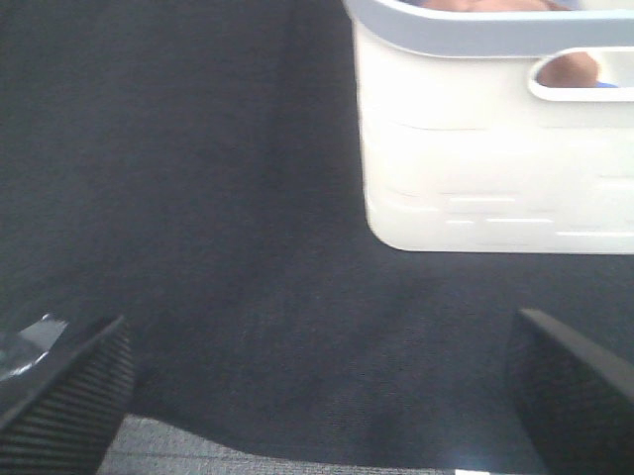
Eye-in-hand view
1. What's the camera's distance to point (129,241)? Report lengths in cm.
About 40.4 cm
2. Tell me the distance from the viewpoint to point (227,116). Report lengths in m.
About 0.481 m
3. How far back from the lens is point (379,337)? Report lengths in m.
About 0.351 m
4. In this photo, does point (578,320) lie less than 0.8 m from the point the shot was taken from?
Yes
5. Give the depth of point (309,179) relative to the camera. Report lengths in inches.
About 17.1 in
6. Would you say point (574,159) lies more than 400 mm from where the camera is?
No
